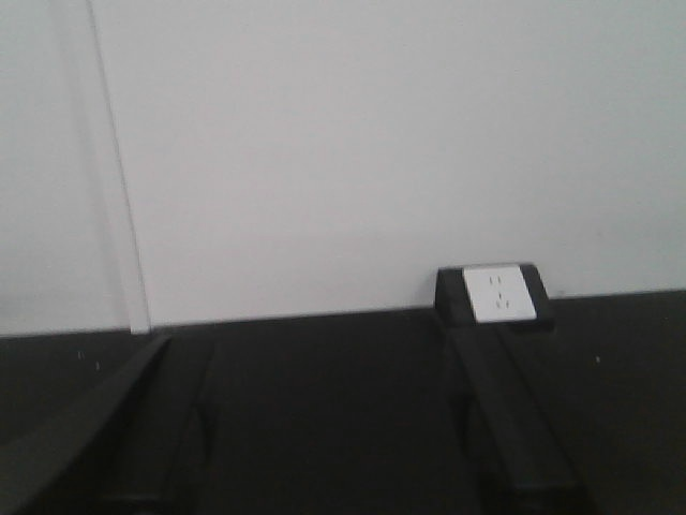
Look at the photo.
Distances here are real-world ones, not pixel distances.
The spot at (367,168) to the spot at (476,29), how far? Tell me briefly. Around 0.218 metres, point to point.
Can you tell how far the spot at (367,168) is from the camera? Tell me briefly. 0.714 metres.
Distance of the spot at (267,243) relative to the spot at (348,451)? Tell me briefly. Looks like 0.301 metres.
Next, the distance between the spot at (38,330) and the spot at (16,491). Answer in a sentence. That's roughly 0.798 metres.
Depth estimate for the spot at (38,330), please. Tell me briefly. Somewhere near 0.760 metres.
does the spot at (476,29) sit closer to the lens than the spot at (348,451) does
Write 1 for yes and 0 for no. 0
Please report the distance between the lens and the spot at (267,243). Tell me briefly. Somewhere near 0.743 metres.
